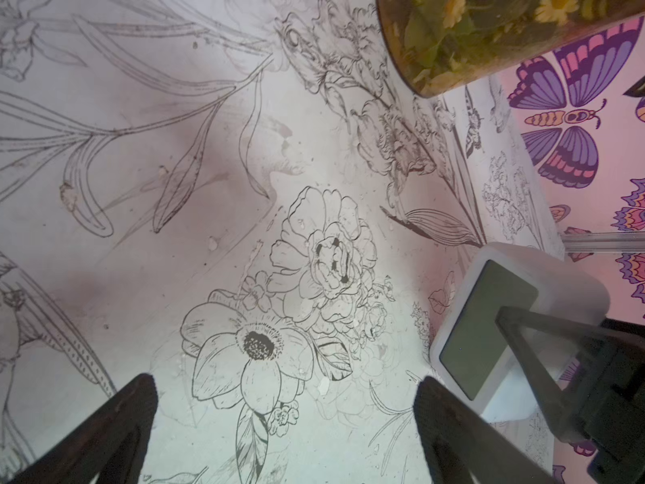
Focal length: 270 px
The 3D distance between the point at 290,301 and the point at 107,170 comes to 12.5 cm.
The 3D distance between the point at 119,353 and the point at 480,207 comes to 45.3 cm.
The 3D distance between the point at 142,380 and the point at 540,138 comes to 76.8 cm.
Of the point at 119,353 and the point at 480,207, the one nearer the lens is the point at 119,353.
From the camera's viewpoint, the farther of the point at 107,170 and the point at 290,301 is the point at 290,301.
